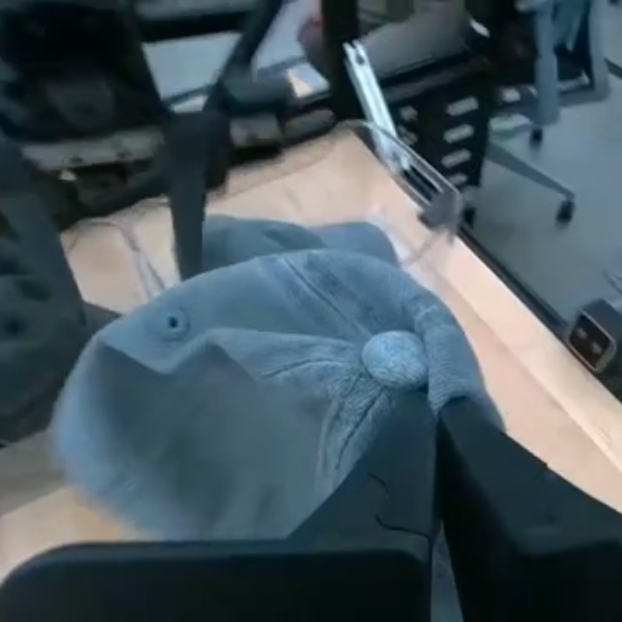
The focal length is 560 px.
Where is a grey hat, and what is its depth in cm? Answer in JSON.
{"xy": [235, 386], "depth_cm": 13.3}
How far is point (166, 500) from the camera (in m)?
0.139
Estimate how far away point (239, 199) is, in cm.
63.7
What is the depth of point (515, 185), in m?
1.843
